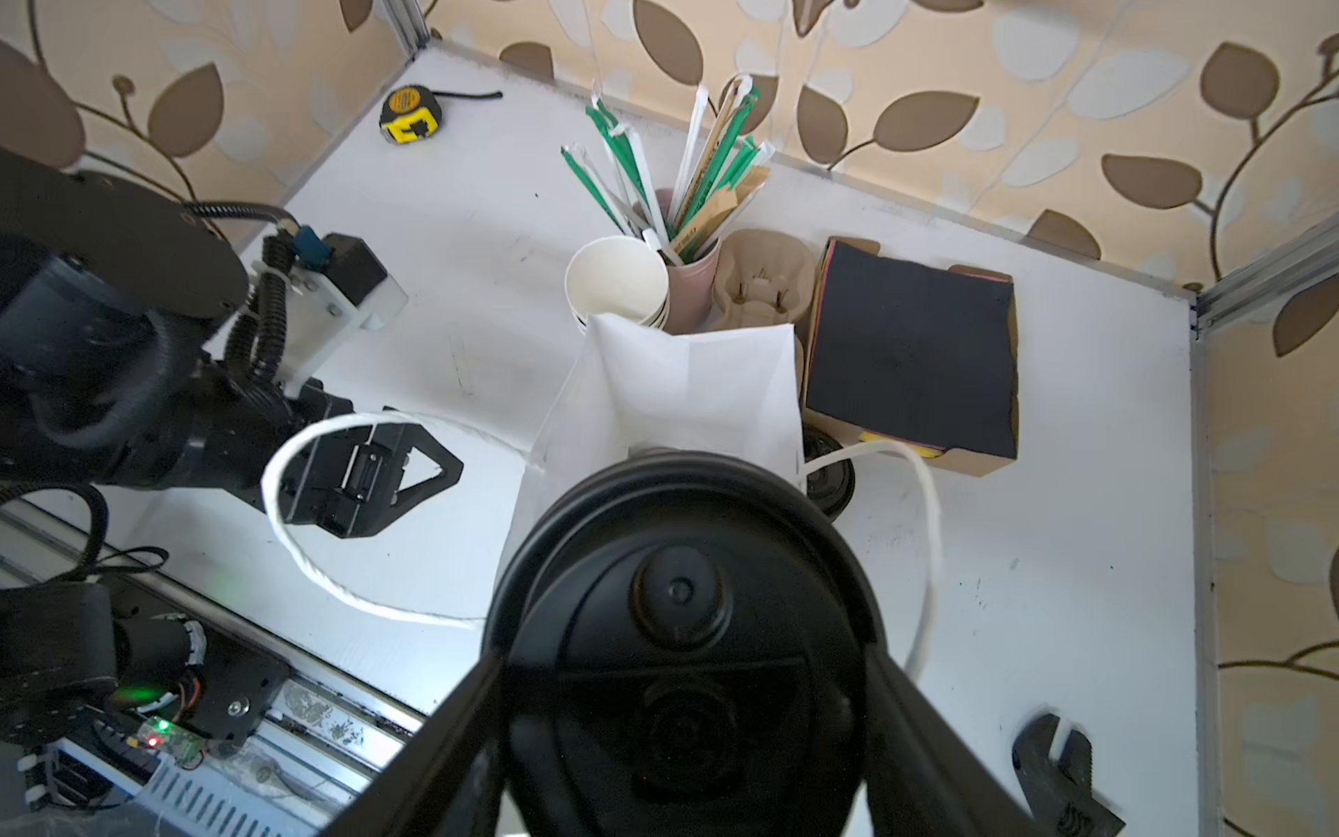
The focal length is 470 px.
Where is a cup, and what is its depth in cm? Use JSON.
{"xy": [616, 280], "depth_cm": 44.6}
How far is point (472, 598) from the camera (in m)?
0.443
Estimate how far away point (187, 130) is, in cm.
53.4
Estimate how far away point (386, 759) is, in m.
0.393
